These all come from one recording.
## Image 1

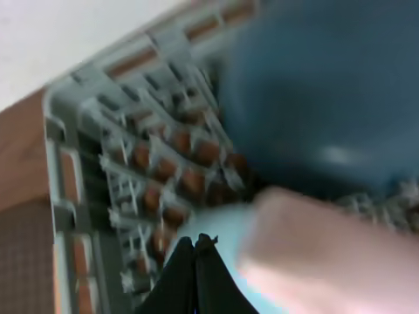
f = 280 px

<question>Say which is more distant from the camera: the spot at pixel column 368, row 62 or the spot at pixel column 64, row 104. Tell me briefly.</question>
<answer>The spot at pixel column 64, row 104 sits farther back.</answer>
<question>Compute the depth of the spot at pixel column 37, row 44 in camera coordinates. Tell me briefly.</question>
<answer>Approximately 36.9cm.</answer>
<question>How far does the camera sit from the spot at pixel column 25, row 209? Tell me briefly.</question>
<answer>Looks like 37.6cm.</answer>
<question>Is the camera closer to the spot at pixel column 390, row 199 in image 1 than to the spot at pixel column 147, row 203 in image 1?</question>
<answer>yes</answer>
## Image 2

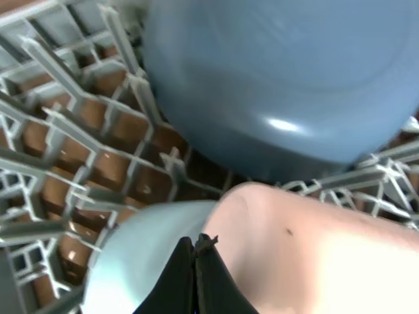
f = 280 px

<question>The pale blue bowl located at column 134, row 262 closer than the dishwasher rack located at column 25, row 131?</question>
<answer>yes</answer>
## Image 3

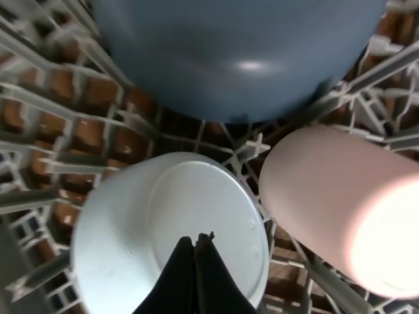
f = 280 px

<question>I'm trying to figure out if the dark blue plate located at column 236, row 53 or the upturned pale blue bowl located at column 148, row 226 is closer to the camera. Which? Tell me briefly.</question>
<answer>The upturned pale blue bowl.</answer>
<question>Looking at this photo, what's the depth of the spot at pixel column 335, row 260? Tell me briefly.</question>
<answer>13.2cm from the camera.</answer>
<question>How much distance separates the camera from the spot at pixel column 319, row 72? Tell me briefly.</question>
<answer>I'd say 16.7cm.</answer>
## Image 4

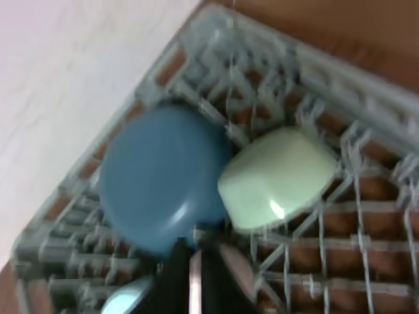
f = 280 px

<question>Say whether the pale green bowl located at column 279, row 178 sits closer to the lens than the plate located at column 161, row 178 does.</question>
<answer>yes</answer>
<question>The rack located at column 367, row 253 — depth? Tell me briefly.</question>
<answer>29.5cm or so.</answer>
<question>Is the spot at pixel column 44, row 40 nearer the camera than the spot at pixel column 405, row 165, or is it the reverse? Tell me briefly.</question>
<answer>The spot at pixel column 405, row 165 sits closer.</answer>
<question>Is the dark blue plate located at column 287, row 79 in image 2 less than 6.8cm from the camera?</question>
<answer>no</answer>
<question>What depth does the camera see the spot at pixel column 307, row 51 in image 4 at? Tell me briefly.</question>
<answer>29.0cm.</answer>
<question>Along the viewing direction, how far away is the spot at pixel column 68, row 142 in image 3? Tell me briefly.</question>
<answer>Close to 23.9cm.</answer>
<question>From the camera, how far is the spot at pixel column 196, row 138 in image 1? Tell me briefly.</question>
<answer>That's 32.4cm.</answer>
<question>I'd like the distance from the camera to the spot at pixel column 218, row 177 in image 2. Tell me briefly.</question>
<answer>That's 23.3cm.</answer>
